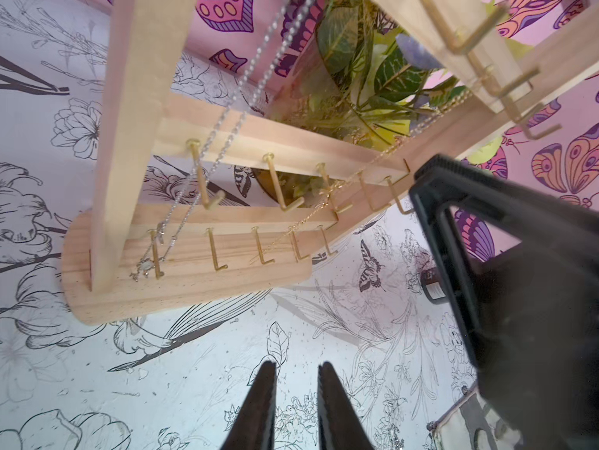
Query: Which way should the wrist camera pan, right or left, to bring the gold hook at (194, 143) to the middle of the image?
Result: Left.
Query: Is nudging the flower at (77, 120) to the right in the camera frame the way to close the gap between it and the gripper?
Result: Yes.
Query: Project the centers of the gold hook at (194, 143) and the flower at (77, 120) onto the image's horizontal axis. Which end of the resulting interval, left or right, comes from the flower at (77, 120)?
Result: Left.
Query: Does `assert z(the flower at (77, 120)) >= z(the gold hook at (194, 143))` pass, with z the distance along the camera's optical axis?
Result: Yes.
